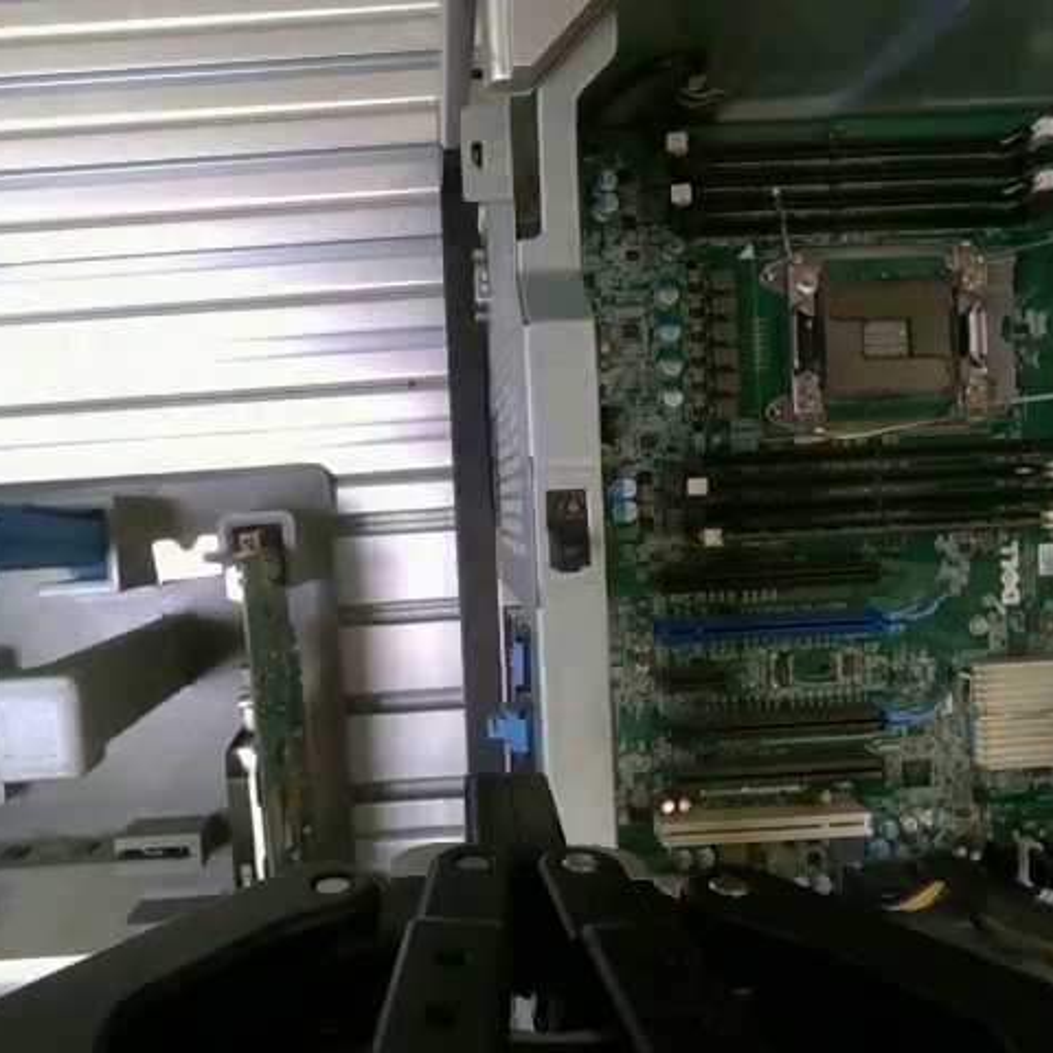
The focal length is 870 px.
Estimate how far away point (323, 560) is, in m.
0.37
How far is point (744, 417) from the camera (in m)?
0.35
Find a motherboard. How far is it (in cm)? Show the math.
Location: (869, 323)
Edge pixels: (861, 122), (889, 859)
Apparent size = √((889 − 861)² + (859 − 122)²) = 738 px
Physical size ≈ 30.2 cm
Depth = focal length × physical size / apparent size = 870 × 30.2 / 738 = 35.6 cm
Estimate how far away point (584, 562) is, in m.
0.20
